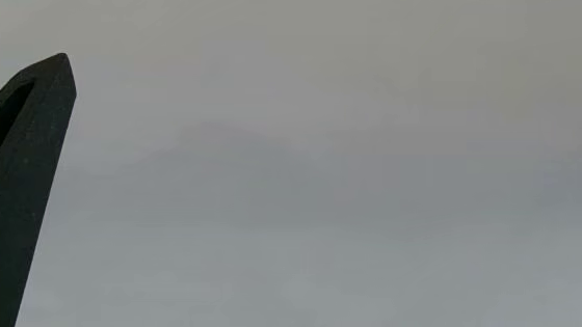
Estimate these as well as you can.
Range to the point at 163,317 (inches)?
11.9
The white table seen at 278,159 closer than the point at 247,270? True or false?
false
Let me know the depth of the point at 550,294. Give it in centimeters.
31.7
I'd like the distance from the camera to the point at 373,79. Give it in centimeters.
42.8
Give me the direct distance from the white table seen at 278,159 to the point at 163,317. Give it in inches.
4.4
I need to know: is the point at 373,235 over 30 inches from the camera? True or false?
false
